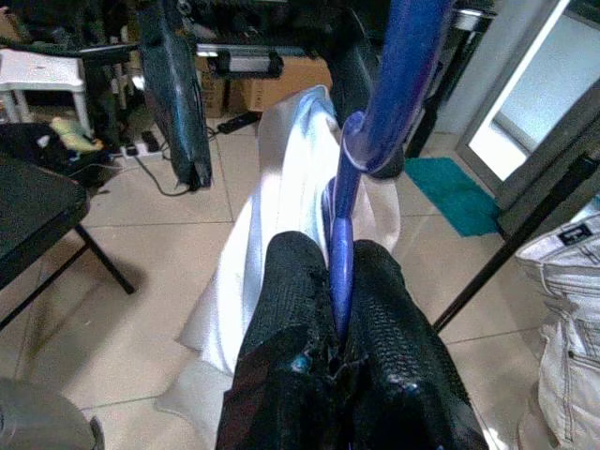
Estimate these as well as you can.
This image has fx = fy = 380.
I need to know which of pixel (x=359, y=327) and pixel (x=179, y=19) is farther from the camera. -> pixel (x=179, y=19)
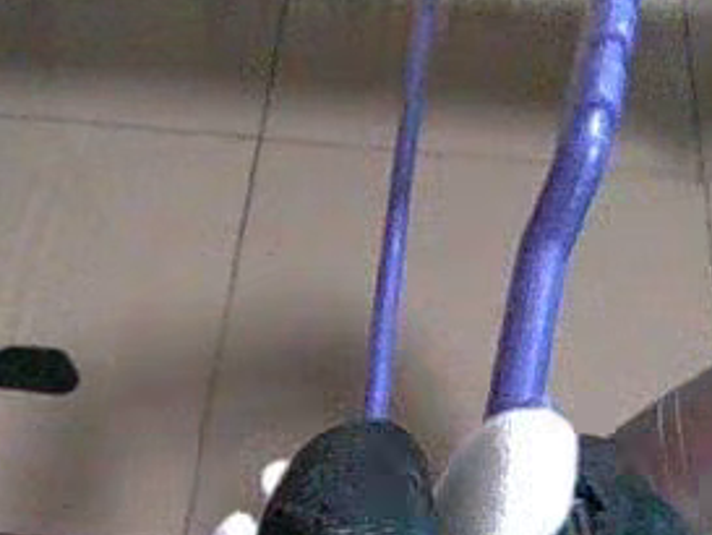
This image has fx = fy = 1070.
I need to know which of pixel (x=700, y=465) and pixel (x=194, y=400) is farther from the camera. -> pixel (x=194, y=400)
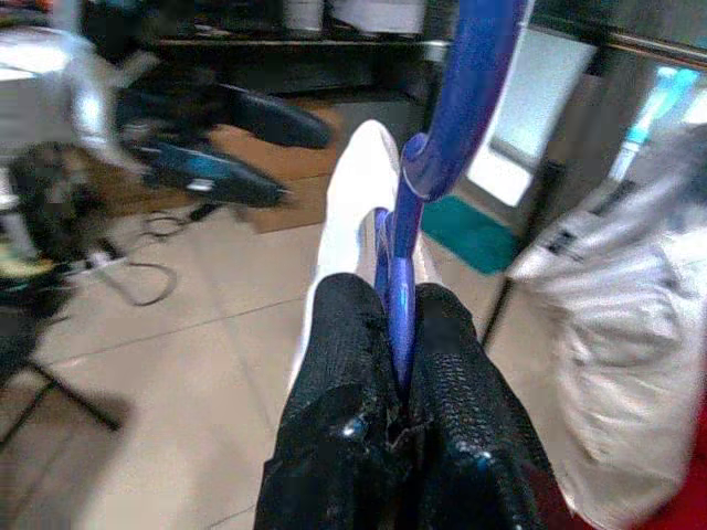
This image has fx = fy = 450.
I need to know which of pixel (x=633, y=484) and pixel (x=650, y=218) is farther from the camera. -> pixel (x=650, y=218)
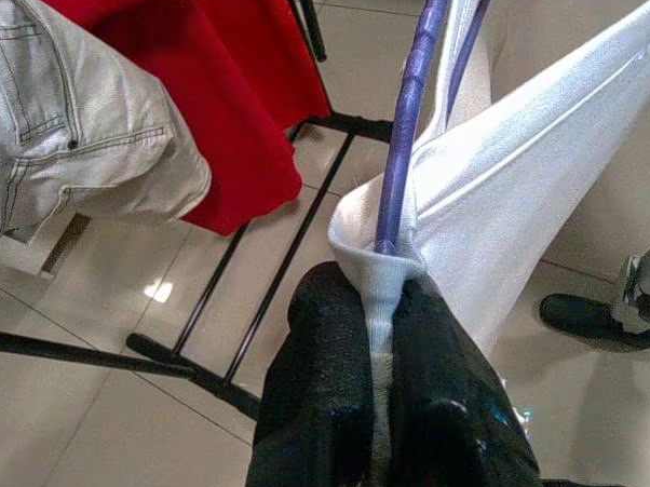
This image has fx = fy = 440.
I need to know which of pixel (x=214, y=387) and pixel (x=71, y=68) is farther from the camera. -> pixel (x=214, y=387)
